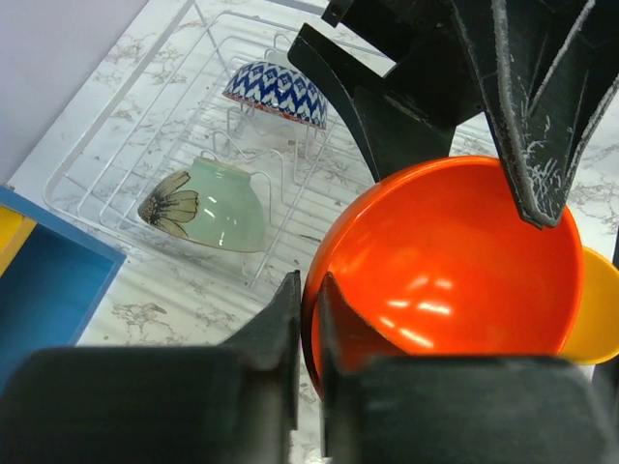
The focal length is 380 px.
Q: Does the dish rack at (170, 118) appear somewhere other than left of the photo's centre?
A: no
Q: To hold on to the glossy red round bowl at (432, 255) for as long as possible while panning, which way should the camera go, right or left?
A: right
Q: If the glossy red round bowl at (432, 255) were pushed to the right in the image, would it end up nearer the photo's centre?
A: no
